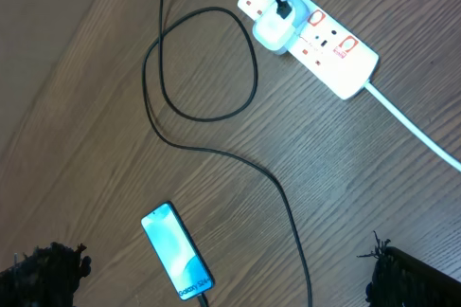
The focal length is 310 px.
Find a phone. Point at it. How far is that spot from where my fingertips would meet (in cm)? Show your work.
Where the fingertips would meet: pixel (228, 262), depth ≈ 9.5 cm
Phone: pixel (166, 230), depth ≈ 52.5 cm
Forward = object depth − fingertip depth = 52.5 − 9.5 = 43.0 cm
Right of the fingertips ≈ -10.7 cm
Down from the fingertips ≈ 10.4 cm
Straight-line distance = √(forward² + right² + down²) = √(43.0² + (-10.7)² + 10.4²) = 45.5 cm
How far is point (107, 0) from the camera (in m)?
0.56
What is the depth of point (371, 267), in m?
0.40
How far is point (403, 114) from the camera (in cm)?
37.4
